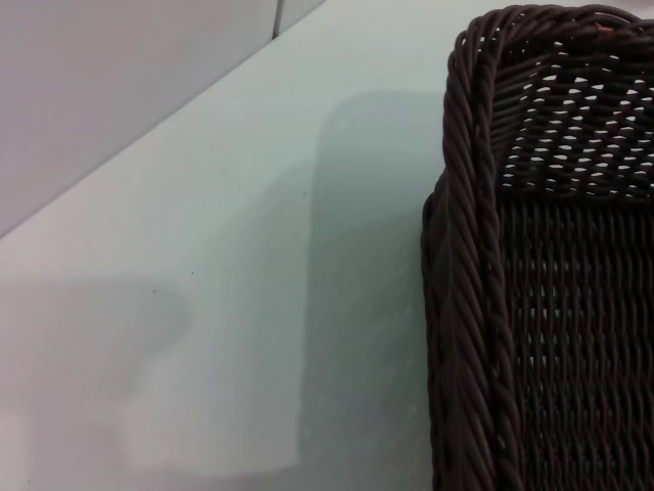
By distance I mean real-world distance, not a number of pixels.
- Measure how far the point at (x=149, y=257) and the point at (x=267, y=59) are from each other. Use a full sentence.
- The distance from the point at (x=149, y=257) to the point at (x=267, y=59) is 133mm.
- What's the distance to the point at (x=242, y=472) from the camera position? Tell me briefly.
- From the lens, the point at (x=242, y=472) is about 260mm away.
- So how far away from us is the point at (x=149, y=257) in this picture? Use a full sentence.
- In camera coordinates, the point at (x=149, y=257) has a depth of 291mm.
- Of the point at (x=89, y=366) and the point at (x=289, y=51), which sits deeper in the scene? Use a full sentence.
- Between the point at (x=89, y=366) and the point at (x=289, y=51), the more distant from the lens is the point at (x=289, y=51).
